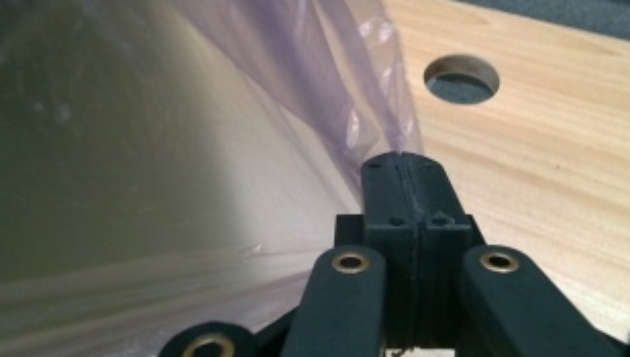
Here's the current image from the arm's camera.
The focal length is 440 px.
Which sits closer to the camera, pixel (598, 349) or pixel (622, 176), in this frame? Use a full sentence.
Looking at pixel (598, 349) and pixel (622, 176), what sits nearer the lens is pixel (598, 349).
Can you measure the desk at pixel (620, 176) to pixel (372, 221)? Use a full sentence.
A straight line from the desk at pixel (620, 176) to pixel (372, 221) would be 216 mm long.
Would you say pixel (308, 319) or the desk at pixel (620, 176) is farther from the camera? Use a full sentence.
In terms of distance to the camera, between pixel (308, 319) and the desk at pixel (620, 176) the larger belongs to the desk at pixel (620, 176).
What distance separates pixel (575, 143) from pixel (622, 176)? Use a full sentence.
The vector from pixel (575, 143) to pixel (622, 176) has a length of 30 mm.
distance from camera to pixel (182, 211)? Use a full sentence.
Along the camera's viewing axis, pixel (182, 211) is 221 mm out.
